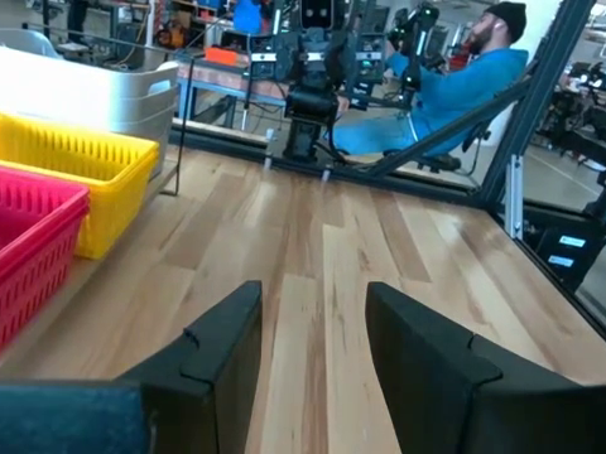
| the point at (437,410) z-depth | 7.0 centimeters |
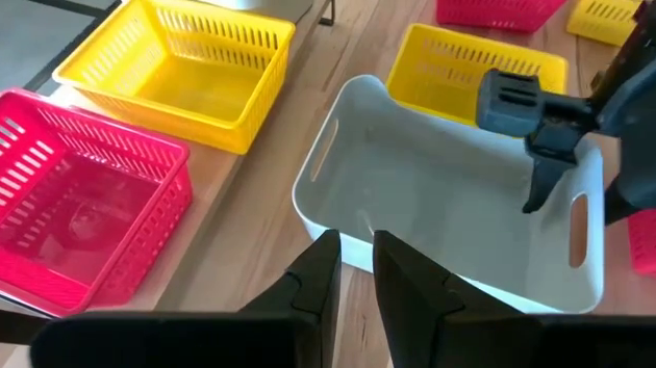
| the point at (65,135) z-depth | 29.5 centimeters |
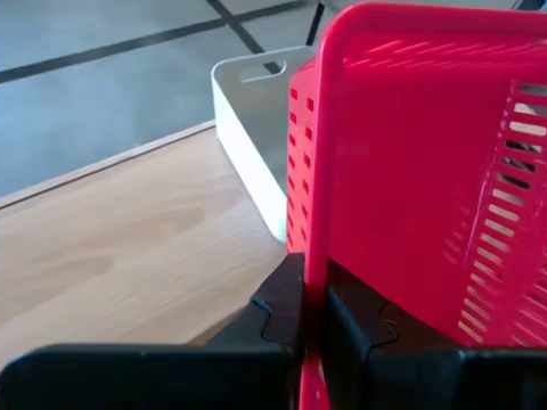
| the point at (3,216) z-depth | 38.4 centimeters |
